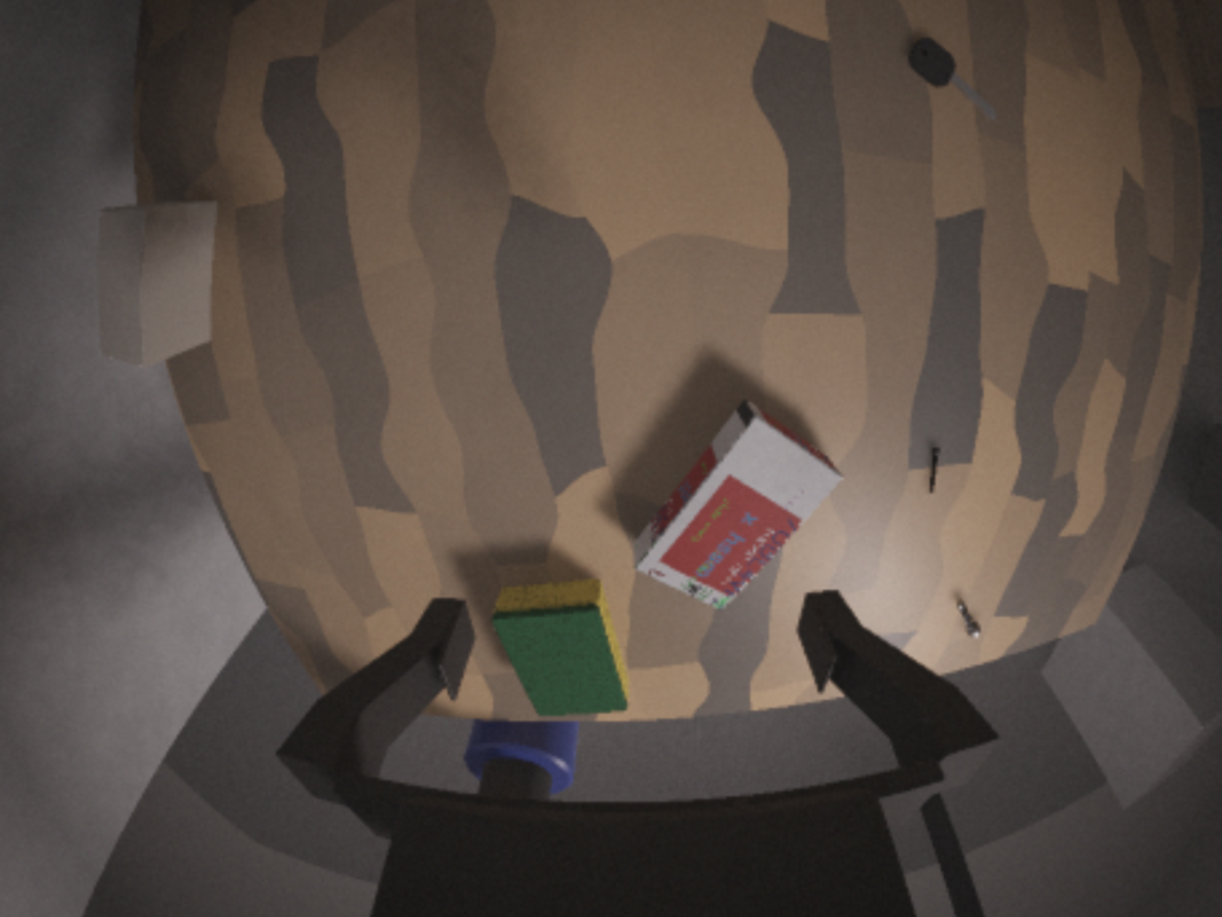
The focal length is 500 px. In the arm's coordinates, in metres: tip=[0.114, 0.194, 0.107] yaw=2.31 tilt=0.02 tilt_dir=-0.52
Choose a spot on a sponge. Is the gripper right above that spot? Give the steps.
Sponge: at (564, 647)
Going straight down, the gripper lands at: (636, 462)
Gap right in the image ~ -0.040 m
Gap up in the image ~ -0.097 m
Image right, in the arm's axes = (cos(yaw), sin(yaw)) = (cos(2.31), sin(2.31)) = (-0.674, 0.739)
Image up, in the arm's axes = (-sin(yaw), cos(yaw)) = (-0.739, -0.674)
Move = gap right * image right + gap up * image up = -0.040 * (-0.674, 0.739) + (-0.097) * (-0.739, -0.674) = (0.099, 0.036) m
New position = tip + move = (0.114, 0.194) + (0.099, 0.036) = (0.213, 0.230) m
Length of the move = sqrt(0.099**2 + 0.036**2) = 0.105 m
Lined up (within 0.02 m)? 0.105 >= 0.02, so no
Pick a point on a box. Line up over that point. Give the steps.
Box: at (735, 508)
Going straight down, the gripper lands at: (636, 462)
Gap right in the image ~ 0.045 m
Gap up in the image ~ -0.013 m
Image right, in the arm's axes = (cos(yaw), sin(yaw)) = (cos(2.31), sin(2.31)) = (-0.674, 0.739)
Image up, in the arm's axes = (-sin(yaw), cos(yaw)) = (-0.739, -0.674)
Move = gap right * image right + gap up * image up = 0.045 * (-0.674, 0.739) + (-0.013) * (-0.739, -0.674) = (-0.021, 0.042) m
New position = tip + move = (0.114, 0.194) + (-0.021, 0.042) = (0.093, 0.236) m
Length of the move = sqrt((-0.021)**2 + 0.042**2) = 0.047 m
Lined up already (within 0.02 m)? 0.047 >= 0.02, so no
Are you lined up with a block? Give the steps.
Block: at (156, 280)
Going straight down, the gripper lands at: (636, 462)
Gap right in the image ~ -0.225 m
Gap up in the image ~ 0.121 m
Image right, in the arm's axes = (cos(yaw), sin(yaw)) = (cos(2.31), sin(2.31)) = (-0.674, 0.739)
Image up, in the arm's axes = (-sin(yaw), cos(yaw)) = (-0.739, -0.674)
Move = gap right * image right + gap up * image up = -0.225 * (-0.674, 0.739) + 0.121 * (-0.739, -0.674) = (0.062, -0.248) m
New position = tip + move = (0.114, 0.194) + (0.062, -0.248) = (0.176, -0.054) m
Length of the move = sqrt(0.062**2 + (-0.248)**2) = 0.256 m
Lined up (within 0.02 m)? 0.256 >= 0.02, so no
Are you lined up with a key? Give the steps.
Key: at (941, 71)
Going straight down, the gripper lands at: (636, 462)
Gap right in the image ~ 0.142 m
Gap up in the image ~ 0.196 m
Image right, in the arm's axes = (cos(yaw), sin(yaw)) = (cos(2.31), sin(2.31)) = (-0.674, 0.739)
Image up, in the arm's axes = (-sin(yaw), cos(yaw)) = (-0.739, -0.674)
Move = gap right * image right + gap up * image up = 0.142 * (-0.674, 0.739) + 0.196 * (-0.739, -0.674) = (-0.241, -0.027) m
New position = tip + move = (0.114, 0.194) + (-0.241, -0.027) = (-0.127, 0.167) m
Length of the move = sqrt((-0.241)**2 + (-0.027)**2) = 0.243 m
Lined up (within 0.02 m)? 0.243 >= 0.02, so no
